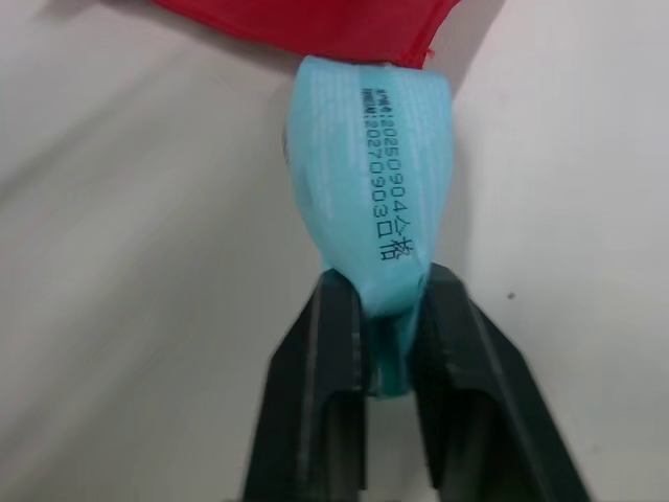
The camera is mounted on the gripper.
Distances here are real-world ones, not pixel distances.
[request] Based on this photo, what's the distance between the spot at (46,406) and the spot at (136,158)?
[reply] 74 mm
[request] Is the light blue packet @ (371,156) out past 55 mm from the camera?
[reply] yes
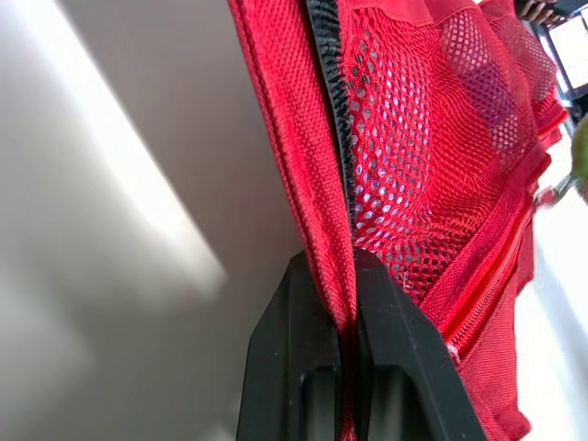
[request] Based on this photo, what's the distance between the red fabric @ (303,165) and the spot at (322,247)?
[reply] 15 mm
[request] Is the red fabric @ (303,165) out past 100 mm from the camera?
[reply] no
